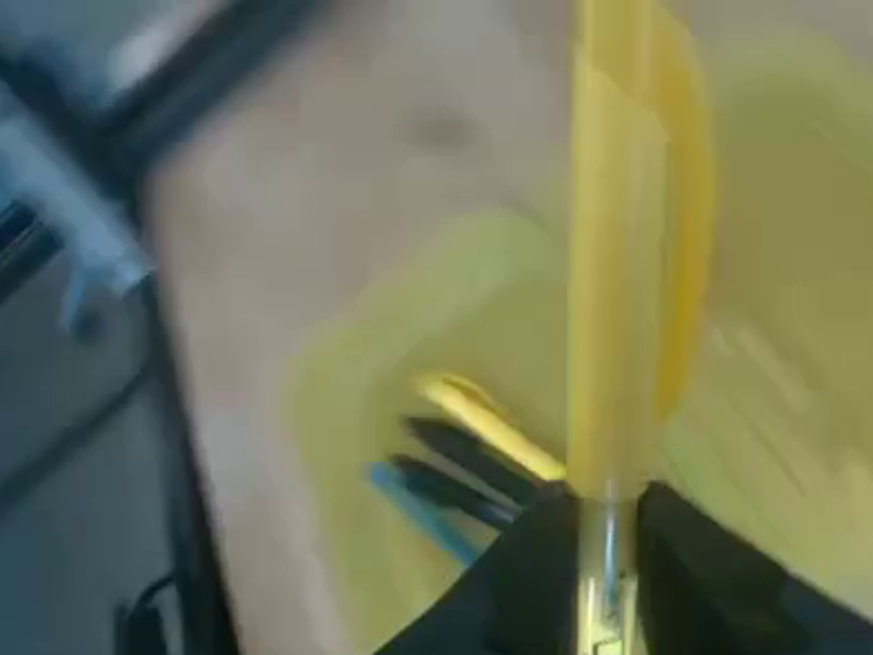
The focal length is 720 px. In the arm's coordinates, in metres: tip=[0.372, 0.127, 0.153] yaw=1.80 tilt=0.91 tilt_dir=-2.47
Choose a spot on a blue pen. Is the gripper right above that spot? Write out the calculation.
Blue pen: at (438, 529)
Going straight down, the gripper lands at: (814, 630)
Offset right in the image ≈ -0.146 m
Offset up in the image ≈ 0.048 m
Image right, in the arm's axes = (cos(yaw), sin(yaw)) = (cos(1.80), sin(1.80)) = (-0.227, 0.974)
Image up, in the arm's axes = (-sin(yaw), cos(yaw)) = (-0.974, -0.227)
Move = offset right * image right + offset up * image up = -0.146 * (-0.227, 0.974) + 0.048 * (-0.974, -0.227) = (-0.014, -0.153) m
New position = tip + move = (0.372, 0.127) + (-0.014, -0.153) = (0.358, -0.026) m
Distance to move = sqrt((-0.014)^2 + (-0.153)^2) = 0.154 m
Lined up (within 0.02 m)? 0.154 >= 0.02, so no
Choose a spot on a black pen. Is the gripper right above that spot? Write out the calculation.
Black pen: at (456, 445)
Going straight down, the gripper lands at: (814, 630)
Offset right in the image ≈ -0.135 m
Offset up in the image ≈ 0.083 m
Image right, in the arm's axes = (cos(yaw), sin(yaw)) = (cos(1.80), sin(1.80)) = (-0.227, 0.974)
Image up, in the arm's axes = (-sin(yaw), cos(yaw)) = (-0.974, -0.227)
Move = offset right * image right + offset up * image up = -0.135 * (-0.227, 0.974) + 0.083 * (-0.974, -0.227) = (-0.050, -0.150) m
New position = tip + move = (0.372, 0.127) + (-0.050, -0.150) = (0.322, -0.023) m
Distance to move = sqrt((-0.050)^2 + (-0.150)^2) = 0.158 m
Lined up (within 0.02 m)? 0.158 >= 0.02, so no
